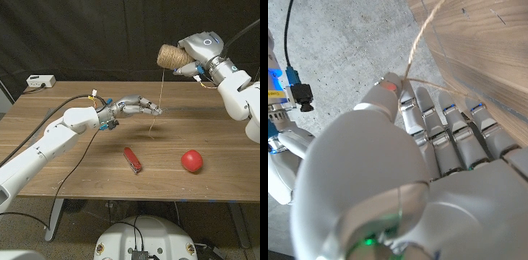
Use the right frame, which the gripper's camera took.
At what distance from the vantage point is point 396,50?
800 mm

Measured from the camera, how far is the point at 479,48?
0.338m

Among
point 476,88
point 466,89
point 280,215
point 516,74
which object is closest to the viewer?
point 516,74

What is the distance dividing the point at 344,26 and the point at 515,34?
708 mm

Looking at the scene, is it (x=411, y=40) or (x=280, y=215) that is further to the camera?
(x=280, y=215)

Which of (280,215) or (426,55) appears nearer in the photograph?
(426,55)

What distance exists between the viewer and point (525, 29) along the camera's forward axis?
19.3 centimetres

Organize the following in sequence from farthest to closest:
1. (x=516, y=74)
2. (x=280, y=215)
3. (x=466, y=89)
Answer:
(x=280, y=215), (x=466, y=89), (x=516, y=74)

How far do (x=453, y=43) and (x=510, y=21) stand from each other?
274 millimetres

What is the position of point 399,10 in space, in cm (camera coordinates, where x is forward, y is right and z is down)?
(73.1, 1.5, -48.0)

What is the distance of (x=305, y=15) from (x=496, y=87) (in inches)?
29.71

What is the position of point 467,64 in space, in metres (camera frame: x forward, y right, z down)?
(0.449, 0.207, -0.179)

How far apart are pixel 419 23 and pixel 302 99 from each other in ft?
1.956

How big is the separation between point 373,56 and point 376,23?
0.122 metres

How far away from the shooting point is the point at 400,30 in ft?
2.507

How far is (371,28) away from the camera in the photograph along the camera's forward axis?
0.755 metres

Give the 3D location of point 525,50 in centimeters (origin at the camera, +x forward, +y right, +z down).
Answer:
(21.1, 19.2, -11.1)

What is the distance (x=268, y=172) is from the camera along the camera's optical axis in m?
0.269

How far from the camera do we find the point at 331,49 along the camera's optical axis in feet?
2.562

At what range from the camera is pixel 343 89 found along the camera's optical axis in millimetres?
860

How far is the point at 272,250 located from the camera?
1300mm

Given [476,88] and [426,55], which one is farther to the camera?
[426,55]

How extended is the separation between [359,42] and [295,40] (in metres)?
0.237
